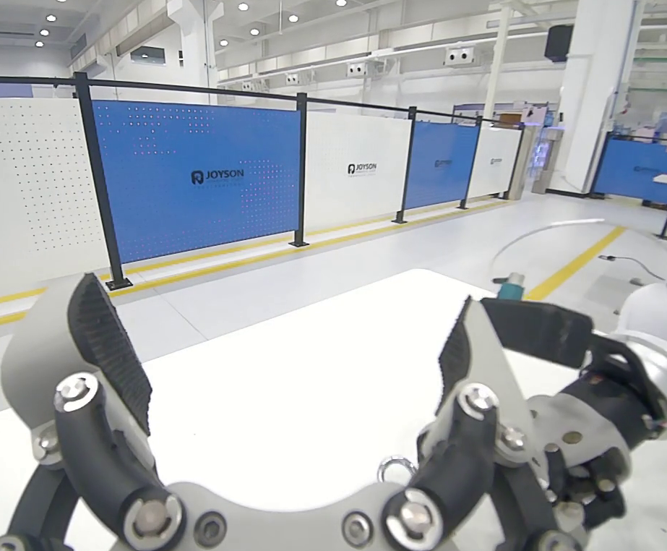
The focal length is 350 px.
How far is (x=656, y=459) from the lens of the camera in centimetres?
39.9

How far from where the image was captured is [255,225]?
2639 mm

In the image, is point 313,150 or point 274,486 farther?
point 313,150

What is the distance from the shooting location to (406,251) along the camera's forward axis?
3112mm

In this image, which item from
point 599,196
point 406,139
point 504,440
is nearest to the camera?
point 504,440

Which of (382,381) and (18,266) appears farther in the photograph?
(18,266)

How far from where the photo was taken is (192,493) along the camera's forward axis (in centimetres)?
7.1

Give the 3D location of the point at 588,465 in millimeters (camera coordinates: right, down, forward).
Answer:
(177, 131, 242)

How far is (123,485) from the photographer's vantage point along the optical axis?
0.068 metres

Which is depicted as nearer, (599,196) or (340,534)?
(340,534)

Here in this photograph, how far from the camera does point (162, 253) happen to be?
7.113 feet

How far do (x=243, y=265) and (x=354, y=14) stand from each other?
715.7cm

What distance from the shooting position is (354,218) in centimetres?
354.5

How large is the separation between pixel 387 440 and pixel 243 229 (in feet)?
7.754

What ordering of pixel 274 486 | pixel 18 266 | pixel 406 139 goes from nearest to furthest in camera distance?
pixel 274 486
pixel 18 266
pixel 406 139

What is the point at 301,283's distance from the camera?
2.333 meters

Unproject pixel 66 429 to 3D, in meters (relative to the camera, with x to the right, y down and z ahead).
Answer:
(-0.065, 0.038, 0.075)

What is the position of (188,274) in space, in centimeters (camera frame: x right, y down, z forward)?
(-100.2, -0.9, 229.9)

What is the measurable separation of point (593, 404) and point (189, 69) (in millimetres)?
8052

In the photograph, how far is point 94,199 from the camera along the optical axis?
72.46 inches

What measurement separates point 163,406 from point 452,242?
337.6 cm

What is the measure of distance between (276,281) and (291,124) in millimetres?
1168

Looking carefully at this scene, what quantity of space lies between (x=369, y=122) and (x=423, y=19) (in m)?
5.383
